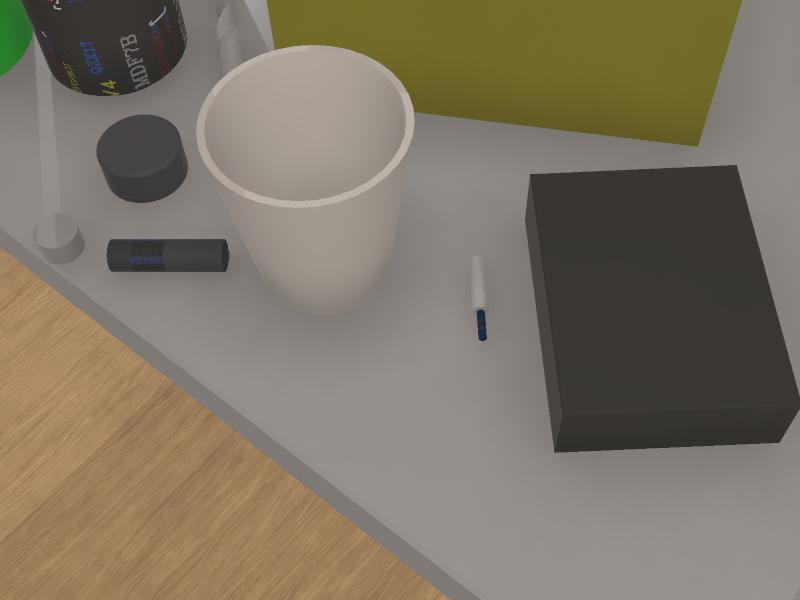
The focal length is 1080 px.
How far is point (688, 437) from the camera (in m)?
0.413
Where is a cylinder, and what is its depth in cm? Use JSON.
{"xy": [142, 158], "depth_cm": 48.3}
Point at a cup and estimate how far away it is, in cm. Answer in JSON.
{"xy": [307, 153], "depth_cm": 45.9}
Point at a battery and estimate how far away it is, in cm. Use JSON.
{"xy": [168, 255], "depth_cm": 46.2}
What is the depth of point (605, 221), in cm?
44.1
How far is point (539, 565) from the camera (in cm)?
39.6
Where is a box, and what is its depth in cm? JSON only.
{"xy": [655, 311], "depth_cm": 41.7}
